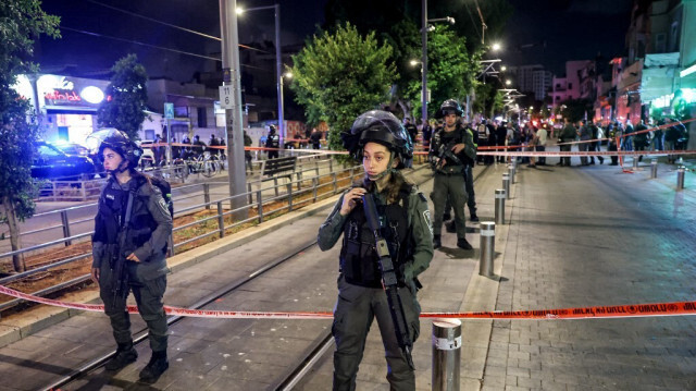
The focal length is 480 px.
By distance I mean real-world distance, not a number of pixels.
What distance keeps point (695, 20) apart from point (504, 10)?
530 inches

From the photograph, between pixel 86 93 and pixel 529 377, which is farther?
pixel 86 93

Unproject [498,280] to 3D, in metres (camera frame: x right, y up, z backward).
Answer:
(1.88, -1.06, -5.99)

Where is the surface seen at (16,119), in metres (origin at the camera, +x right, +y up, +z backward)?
(-4.08, 0.94, -5.92)

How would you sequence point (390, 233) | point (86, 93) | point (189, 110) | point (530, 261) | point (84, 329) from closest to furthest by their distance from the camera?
point (390, 233), point (84, 329), point (530, 261), point (86, 93), point (189, 110)

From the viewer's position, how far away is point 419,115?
30562mm

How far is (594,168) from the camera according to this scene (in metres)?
20.5

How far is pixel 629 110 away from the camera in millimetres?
45094

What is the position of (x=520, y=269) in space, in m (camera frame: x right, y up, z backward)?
(2.35, -1.01, -6.56)

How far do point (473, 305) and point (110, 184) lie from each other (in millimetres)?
3718

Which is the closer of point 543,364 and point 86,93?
point 543,364

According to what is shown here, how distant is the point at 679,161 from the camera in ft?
65.3

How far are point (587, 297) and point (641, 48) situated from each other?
142 feet

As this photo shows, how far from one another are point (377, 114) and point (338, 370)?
1537mm

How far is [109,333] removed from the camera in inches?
188

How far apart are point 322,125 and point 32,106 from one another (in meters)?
33.0

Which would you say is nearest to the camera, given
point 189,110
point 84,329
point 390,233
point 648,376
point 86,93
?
point 390,233

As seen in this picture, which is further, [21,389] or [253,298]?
[253,298]

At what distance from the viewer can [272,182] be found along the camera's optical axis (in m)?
16.0

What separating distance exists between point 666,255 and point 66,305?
25.4ft

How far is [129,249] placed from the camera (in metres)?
3.76

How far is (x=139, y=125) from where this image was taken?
2064 cm

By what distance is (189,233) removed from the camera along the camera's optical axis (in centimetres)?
905
